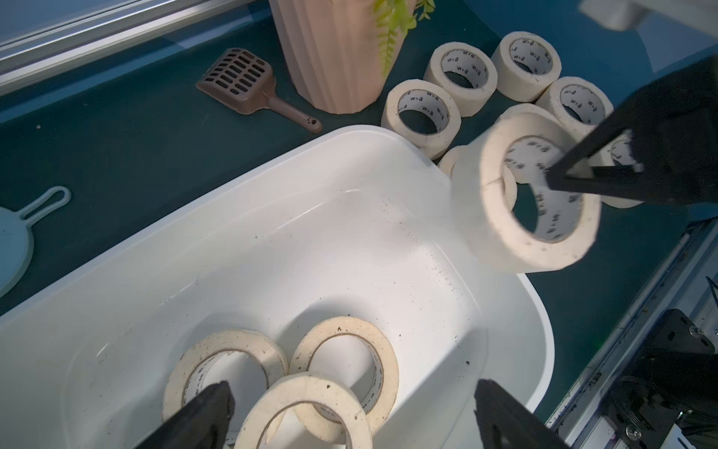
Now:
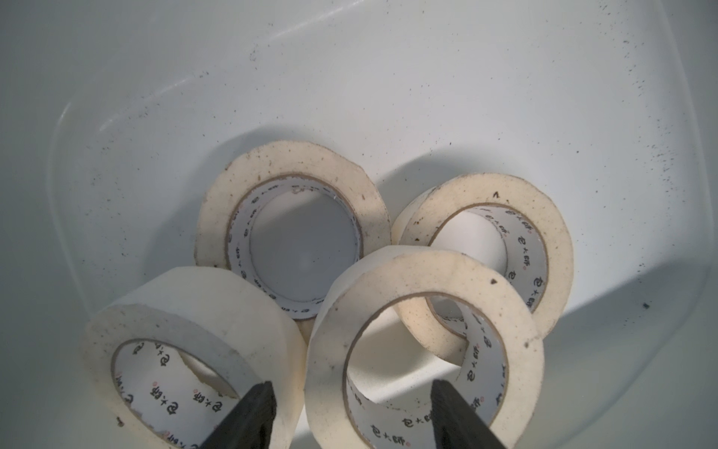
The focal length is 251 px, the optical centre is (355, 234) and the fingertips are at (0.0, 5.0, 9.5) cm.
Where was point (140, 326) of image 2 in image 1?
out of view
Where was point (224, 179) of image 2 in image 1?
[180, 365]
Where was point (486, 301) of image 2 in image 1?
[327, 398]
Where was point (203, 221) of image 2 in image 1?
[166, 395]
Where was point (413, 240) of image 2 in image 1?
[297, 369]
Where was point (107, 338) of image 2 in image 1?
out of view
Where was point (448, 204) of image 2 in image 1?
[313, 342]
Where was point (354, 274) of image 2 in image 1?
[256, 404]
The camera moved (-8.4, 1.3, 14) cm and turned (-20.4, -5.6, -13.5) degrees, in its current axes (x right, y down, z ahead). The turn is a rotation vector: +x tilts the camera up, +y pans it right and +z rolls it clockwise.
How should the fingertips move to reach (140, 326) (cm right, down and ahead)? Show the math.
Match in image 1: out of view, so can't triangulate
Depth: about 11.1 cm
Right of the camera: about -9.5 cm
Down from the camera: about 3.8 cm
Offset = (right, down, depth) - fingertips = (-9.5, 3.8, 11.1) - (0.0, 5.0, 9.5) = (-9.5, -1.2, 1.6) cm
Between the fingers? no
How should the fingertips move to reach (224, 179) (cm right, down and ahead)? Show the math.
Match in image 1: (180, 365)
Lens distortion: small, but non-square pixels can throw off triangulation
Depth: about 14.0 cm
Right of the camera: about -7.3 cm
Down from the camera: about -2.9 cm
Offset = (right, down, depth) - fingertips = (-7.3, -2.9, 14.0) - (0.0, 5.0, 9.5) = (-7.3, -7.9, 4.5) cm
Between the fingers? no
